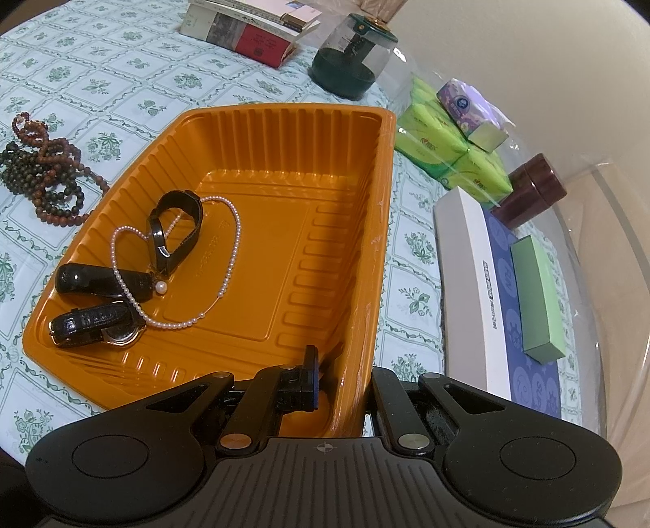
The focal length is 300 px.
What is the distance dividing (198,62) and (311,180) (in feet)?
1.044

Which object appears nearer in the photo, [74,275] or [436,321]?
[74,275]

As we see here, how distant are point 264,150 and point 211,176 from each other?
6.0 centimetres

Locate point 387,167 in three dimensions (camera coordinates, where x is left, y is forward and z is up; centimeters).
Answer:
(-3.7, 16.9, 6.8)

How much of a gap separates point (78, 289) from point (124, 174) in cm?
10.7

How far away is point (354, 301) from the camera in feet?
0.395

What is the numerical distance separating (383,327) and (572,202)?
1.523m

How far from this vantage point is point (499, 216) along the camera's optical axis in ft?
1.818

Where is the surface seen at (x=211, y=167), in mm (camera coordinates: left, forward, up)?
(114, 277, 115)

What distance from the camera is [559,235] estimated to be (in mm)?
951

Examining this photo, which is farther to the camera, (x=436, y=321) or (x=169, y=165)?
(x=436, y=321)

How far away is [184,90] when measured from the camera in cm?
31.3

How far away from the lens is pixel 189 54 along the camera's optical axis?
13.70 inches

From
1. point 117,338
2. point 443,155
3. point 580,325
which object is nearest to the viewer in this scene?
point 117,338

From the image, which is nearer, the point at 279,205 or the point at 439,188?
the point at 279,205

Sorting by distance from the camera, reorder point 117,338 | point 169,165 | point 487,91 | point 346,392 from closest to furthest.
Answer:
point 346,392 → point 117,338 → point 169,165 → point 487,91

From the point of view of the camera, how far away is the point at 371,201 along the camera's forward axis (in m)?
0.154

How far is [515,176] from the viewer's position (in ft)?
1.726

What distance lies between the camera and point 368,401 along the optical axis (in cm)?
10.0

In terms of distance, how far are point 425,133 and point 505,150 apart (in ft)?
2.340

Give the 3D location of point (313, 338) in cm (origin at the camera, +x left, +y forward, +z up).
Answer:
(0.7, 18.3, -3.5)

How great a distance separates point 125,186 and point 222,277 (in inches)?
4.32

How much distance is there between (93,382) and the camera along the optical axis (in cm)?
11.1
